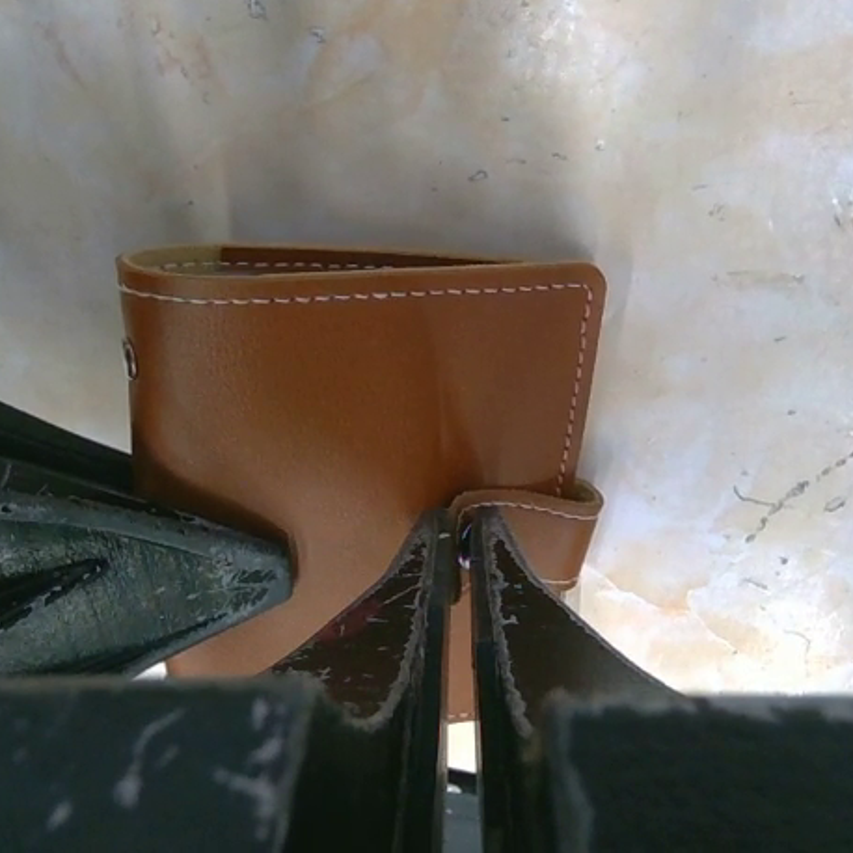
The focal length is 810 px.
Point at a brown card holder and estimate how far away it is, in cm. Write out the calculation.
Pixel: (362, 379)
Edges: (135, 460), (578, 460)
Size in the image = 578 - 135 = 443 px
True size: about 7.9 cm
Distance from the camera = focal length * true size / size in the image = 810 * 7.9 / 443 = 14.4 cm
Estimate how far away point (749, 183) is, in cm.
13.2
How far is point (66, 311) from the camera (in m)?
0.17
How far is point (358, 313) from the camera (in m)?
0.13
